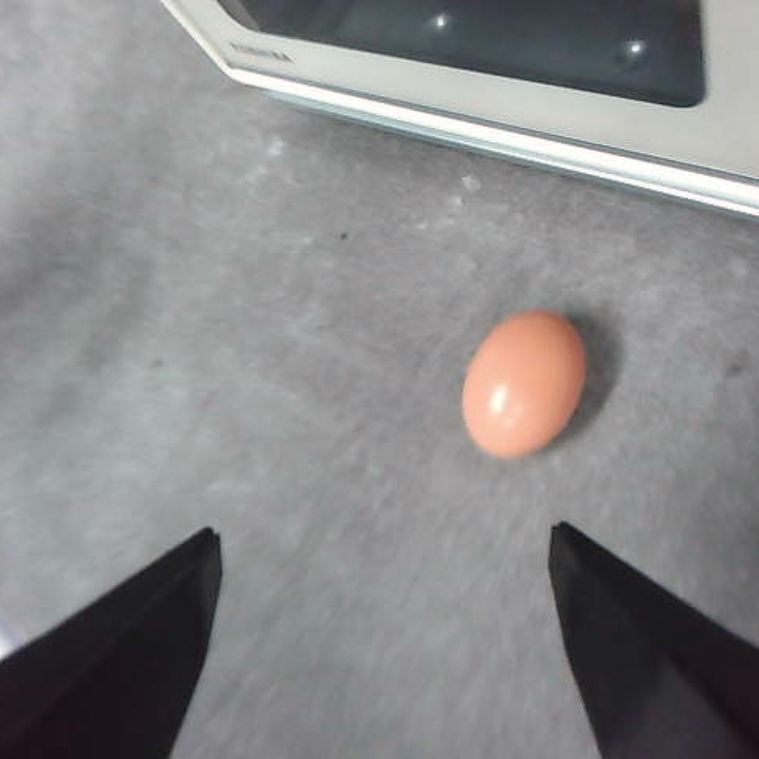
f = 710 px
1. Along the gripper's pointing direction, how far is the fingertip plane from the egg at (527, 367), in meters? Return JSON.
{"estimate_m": 0.144}
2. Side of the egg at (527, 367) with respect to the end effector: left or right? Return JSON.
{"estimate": "right"}
